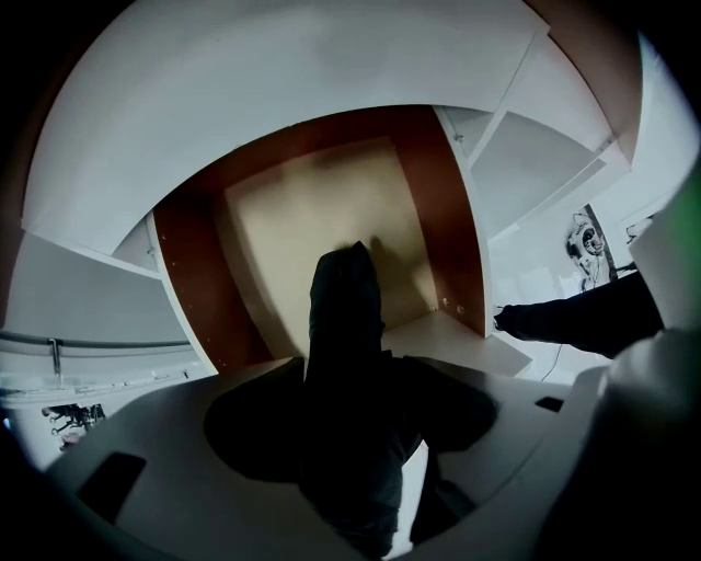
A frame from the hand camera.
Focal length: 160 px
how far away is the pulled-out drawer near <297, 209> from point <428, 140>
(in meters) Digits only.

0.168

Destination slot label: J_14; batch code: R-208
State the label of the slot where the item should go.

The item should go in slot J_14.

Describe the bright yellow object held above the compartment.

The object held above the compartment is black, not bright yellow, and it looks long and narrow.

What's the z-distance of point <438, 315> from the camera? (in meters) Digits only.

0.226

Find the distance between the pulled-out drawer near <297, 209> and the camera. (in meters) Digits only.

0.194

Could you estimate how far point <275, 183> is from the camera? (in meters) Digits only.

0.184

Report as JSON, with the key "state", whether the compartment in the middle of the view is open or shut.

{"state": "open"}

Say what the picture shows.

A wide-angle view shows a long black object held over an open compartment with reddish-brown sides and a beige base, surrounded by white panels.

